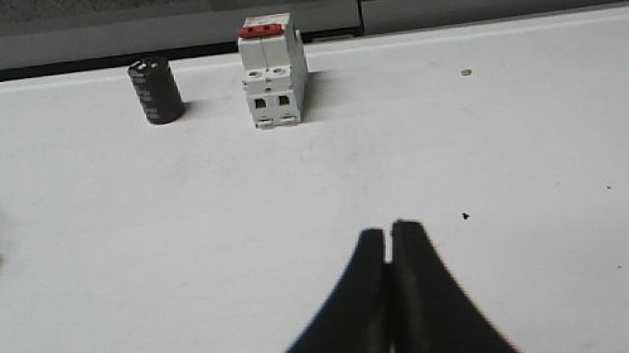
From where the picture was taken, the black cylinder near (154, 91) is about 47.5 centimetres away.
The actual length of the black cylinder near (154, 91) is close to 5.2 centimetres.
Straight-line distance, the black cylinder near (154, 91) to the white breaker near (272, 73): 9.9 centimetres.
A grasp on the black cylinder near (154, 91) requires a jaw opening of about 2.9 centimetres.
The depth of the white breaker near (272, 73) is 44.7 centimetres.
